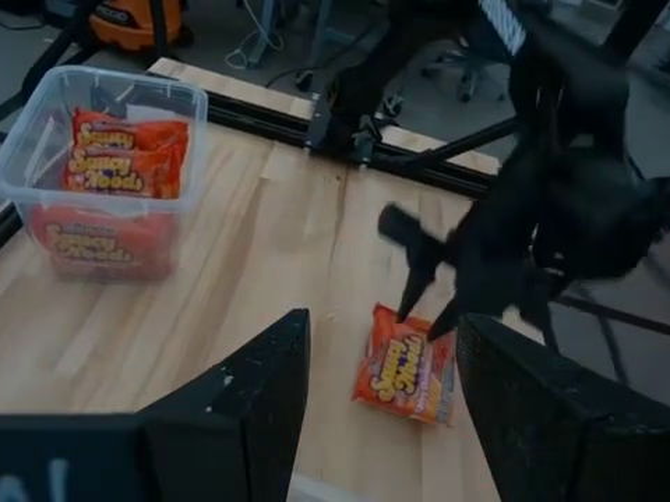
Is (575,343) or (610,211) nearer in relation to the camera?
(610,211)

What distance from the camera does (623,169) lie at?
334 millimetres

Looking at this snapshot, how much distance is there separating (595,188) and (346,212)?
46.3 centimetres

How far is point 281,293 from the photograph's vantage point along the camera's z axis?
0.60 m

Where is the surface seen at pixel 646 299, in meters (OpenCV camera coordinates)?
(1.608, 0.248, 2.256)

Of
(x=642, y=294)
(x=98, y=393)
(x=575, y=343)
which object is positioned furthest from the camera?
(x=642, y=294)

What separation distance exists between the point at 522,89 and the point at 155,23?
8.084 ft

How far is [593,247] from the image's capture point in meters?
0.31

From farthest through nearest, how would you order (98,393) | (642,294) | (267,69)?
(267,69) → (642,294) → (98,393)

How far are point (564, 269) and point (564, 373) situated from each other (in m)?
0.30

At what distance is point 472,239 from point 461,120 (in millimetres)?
2964

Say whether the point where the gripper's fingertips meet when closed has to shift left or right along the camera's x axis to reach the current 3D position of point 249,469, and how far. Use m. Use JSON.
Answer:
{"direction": "left", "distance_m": 0.025}

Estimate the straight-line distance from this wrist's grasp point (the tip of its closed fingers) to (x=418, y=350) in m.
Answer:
0.45

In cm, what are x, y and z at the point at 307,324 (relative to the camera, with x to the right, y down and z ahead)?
(-0.6, 1.7, 10.3)

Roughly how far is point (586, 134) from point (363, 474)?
14.96 inches

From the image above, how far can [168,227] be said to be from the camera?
0.49 metres

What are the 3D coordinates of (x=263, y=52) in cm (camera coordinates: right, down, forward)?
(-47.2, -131.3, 299.9)

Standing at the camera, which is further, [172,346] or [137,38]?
[137,38]

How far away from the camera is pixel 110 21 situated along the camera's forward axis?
242.4cm

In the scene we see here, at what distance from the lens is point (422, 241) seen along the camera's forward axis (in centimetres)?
39.9

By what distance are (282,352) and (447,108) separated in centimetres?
338.5

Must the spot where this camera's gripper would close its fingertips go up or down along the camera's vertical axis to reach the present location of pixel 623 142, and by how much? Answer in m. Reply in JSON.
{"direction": "up", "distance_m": 0.105}

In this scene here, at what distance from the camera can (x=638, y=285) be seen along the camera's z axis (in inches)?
91.64

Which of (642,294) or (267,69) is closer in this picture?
(642,294)

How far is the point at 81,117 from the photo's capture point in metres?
0.61

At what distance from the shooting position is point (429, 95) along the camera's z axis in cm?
325.6

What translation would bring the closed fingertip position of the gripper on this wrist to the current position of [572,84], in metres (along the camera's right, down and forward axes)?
(0.163, -0.144, 0.219)
